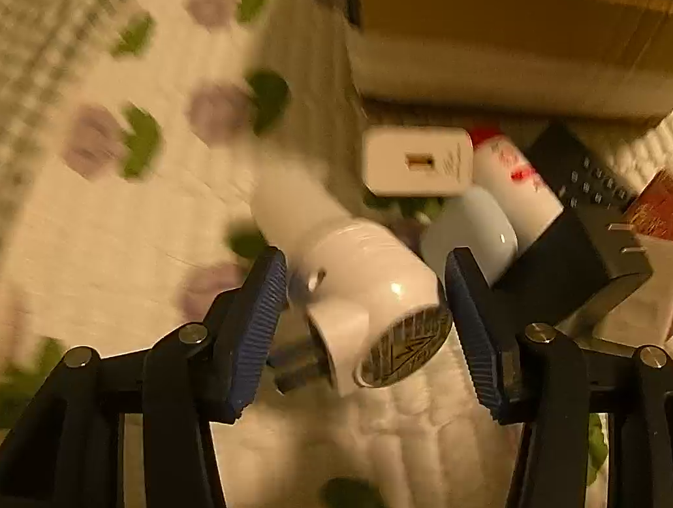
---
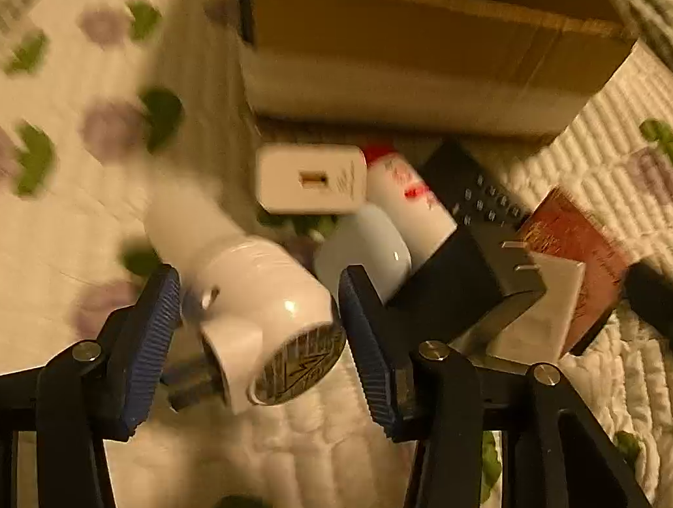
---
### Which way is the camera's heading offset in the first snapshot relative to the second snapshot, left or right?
left

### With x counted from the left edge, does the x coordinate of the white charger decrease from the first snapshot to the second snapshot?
yes

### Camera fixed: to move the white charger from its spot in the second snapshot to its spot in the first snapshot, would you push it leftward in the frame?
no

